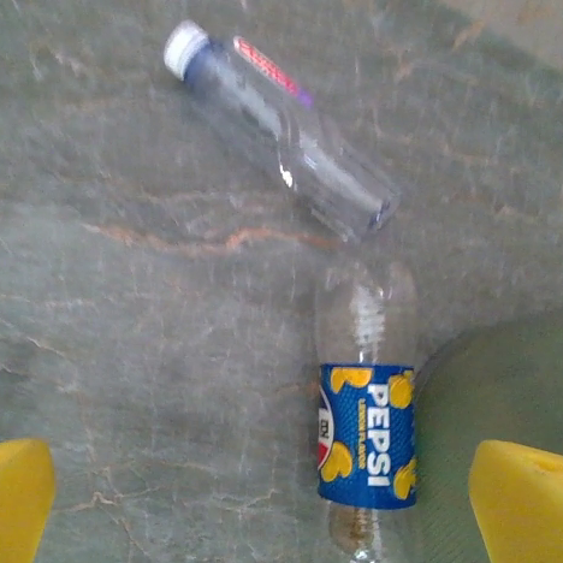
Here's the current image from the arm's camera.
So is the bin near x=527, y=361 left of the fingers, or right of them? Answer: Right
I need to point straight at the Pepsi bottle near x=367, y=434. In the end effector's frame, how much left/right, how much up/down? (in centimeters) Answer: 5.8 cm right / 11.4 cm down
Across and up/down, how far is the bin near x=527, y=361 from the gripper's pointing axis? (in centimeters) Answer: 13.5 cm right / 6.6 cm down
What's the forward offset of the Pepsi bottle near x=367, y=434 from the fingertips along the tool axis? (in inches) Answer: Around 5.0 in
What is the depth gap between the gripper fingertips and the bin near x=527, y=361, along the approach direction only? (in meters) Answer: Around 0.128 m
